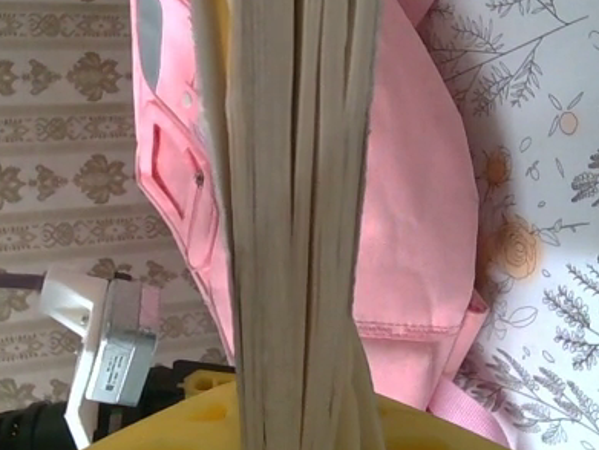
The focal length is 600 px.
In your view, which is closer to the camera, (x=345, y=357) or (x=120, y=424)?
(x=345, y=357)

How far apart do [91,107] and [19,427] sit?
58.2 cm

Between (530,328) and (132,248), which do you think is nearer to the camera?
(530,328)

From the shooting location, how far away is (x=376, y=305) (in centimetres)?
28.4

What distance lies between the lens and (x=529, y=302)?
10.86 inches

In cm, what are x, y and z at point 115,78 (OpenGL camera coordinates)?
(-25.5, 20.2, -80.6)

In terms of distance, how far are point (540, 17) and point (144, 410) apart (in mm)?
253

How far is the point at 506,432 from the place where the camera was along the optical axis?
0.985ft

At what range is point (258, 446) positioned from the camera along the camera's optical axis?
0.057 metres

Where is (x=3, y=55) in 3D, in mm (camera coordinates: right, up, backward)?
(-389, 222, -755)

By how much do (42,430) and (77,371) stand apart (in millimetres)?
64

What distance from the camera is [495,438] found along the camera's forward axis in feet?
0.974

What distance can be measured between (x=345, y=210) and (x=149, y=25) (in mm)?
494

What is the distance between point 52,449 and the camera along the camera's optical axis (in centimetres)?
28.7

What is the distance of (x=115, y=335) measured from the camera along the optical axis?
0.245 m

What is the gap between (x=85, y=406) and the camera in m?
0.258

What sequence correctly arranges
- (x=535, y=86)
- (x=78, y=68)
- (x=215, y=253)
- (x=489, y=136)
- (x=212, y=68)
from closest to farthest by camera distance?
(x=212, y=68)
(x=535, y=86)
(x=489, y=136)
(x=215, y=253)
(x=78, y=68)

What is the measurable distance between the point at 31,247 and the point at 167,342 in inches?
8.76

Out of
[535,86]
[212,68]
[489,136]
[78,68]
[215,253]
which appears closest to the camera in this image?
[212,68]

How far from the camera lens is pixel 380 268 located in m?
0.281

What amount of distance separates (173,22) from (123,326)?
0.298 meters

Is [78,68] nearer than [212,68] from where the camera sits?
No

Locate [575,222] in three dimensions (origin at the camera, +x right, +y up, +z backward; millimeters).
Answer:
(111, 1, -246)
